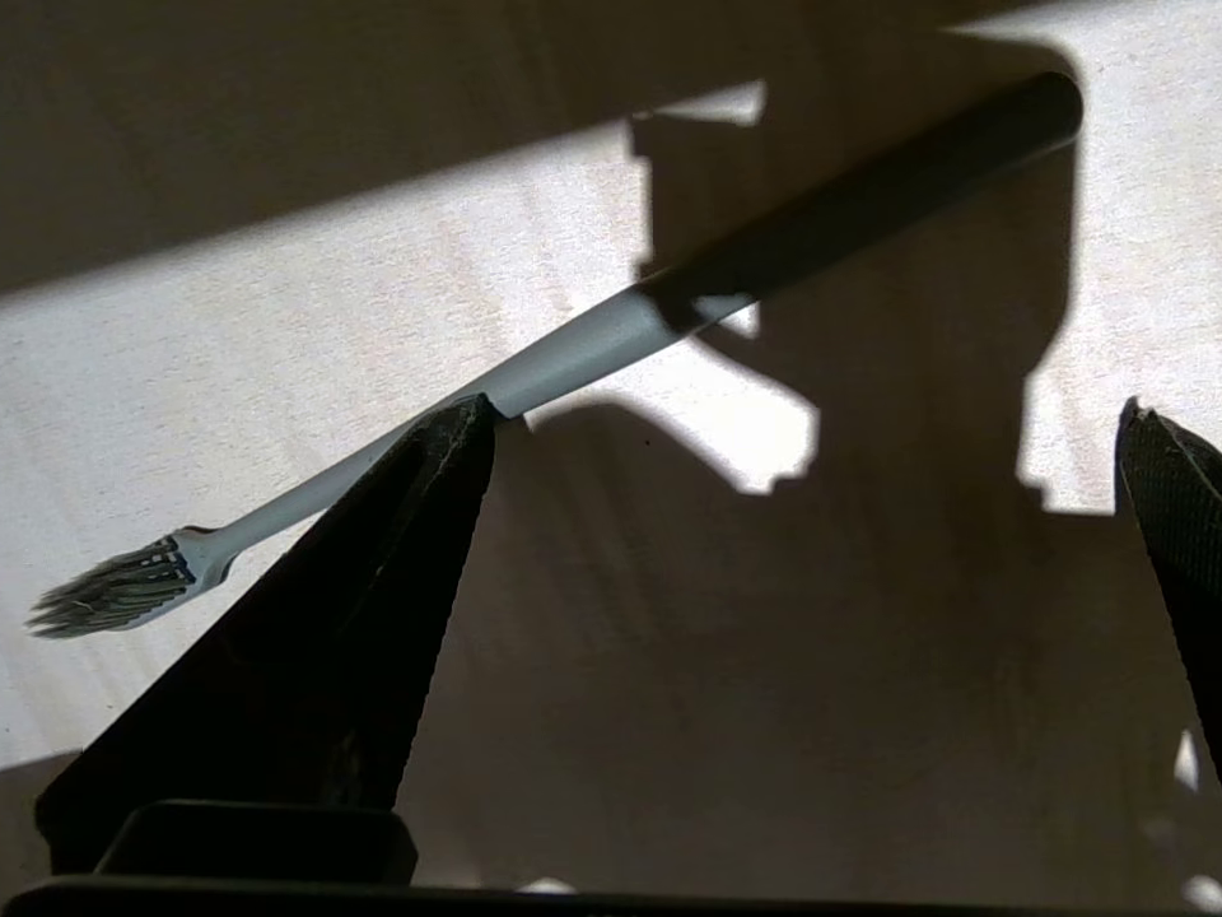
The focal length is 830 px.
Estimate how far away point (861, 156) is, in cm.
11.9
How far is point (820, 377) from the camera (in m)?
0.128
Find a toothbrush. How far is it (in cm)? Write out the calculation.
Location: (581, 352)
Edge pixels: (38, 635), (1080, 93)
Size in the image = sqrt((1080 - 38)**2 + (635 - 93)**2) = 1175 px
Physical size ~ 19.9 cm
Depth = focal length * physical size / size in the image = 830 * 19.9 / 1175 = 14.1 cm
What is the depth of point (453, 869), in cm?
16.3
